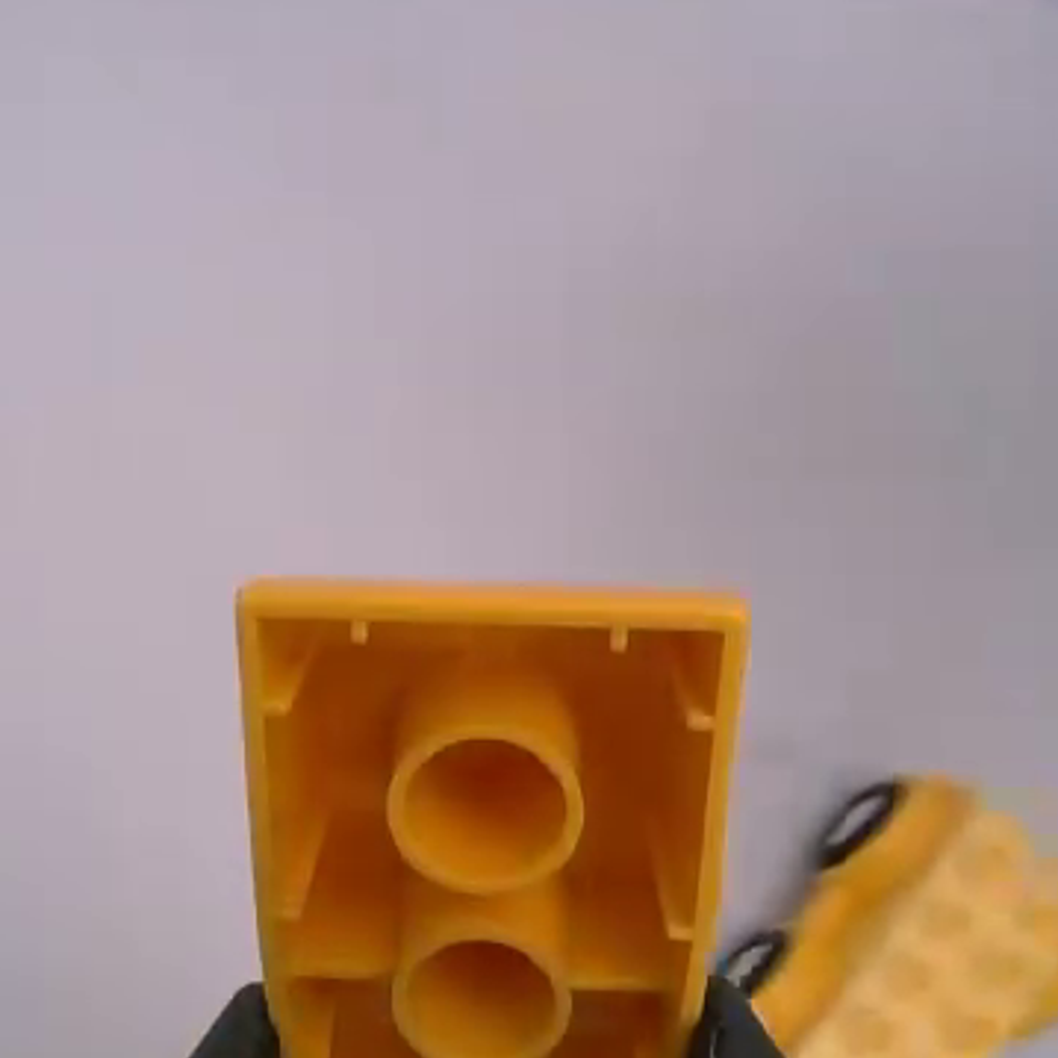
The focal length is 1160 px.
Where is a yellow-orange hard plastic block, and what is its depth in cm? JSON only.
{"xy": [490, 767], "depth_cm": 9.1}
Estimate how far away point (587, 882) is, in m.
0.092
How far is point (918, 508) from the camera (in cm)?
33.1
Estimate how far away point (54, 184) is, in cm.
31.9
